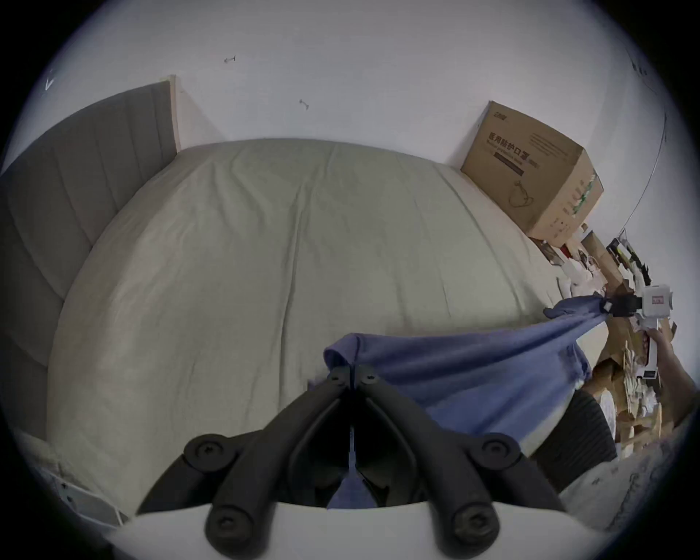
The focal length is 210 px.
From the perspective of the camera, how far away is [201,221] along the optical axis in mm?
332

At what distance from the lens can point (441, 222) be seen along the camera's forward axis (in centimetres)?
49.3

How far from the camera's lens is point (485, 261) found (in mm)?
432

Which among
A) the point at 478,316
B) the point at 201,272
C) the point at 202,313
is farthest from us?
the point at 478,316

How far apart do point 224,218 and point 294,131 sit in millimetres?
664

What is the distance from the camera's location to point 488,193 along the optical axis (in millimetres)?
855

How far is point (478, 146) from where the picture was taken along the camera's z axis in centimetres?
85.5

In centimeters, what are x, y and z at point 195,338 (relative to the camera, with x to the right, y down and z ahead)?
(-19.4, 7.2, 20.7)

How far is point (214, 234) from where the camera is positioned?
12.49 inches

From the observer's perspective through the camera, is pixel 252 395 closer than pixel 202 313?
Yes

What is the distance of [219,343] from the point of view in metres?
0.21

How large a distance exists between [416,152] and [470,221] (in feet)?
2.01

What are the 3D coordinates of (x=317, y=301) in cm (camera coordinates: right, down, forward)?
(-4.4, 2.8, 27.8)

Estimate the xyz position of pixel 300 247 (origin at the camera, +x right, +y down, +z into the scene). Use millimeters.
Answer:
(-82, -56, 335)

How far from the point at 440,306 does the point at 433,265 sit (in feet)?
0.30

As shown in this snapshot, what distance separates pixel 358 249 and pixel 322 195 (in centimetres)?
19.3

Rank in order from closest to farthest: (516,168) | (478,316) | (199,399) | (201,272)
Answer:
(199,399), (201,272), (478,316), (516,168)

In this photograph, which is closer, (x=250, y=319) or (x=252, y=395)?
(x=252, y=395)

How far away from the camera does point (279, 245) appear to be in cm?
32.9

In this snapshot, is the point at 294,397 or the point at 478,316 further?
the point at 478,316

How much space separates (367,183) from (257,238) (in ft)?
1.20

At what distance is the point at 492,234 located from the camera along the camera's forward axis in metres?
0.54

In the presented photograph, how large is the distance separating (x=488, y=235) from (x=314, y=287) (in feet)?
1.77
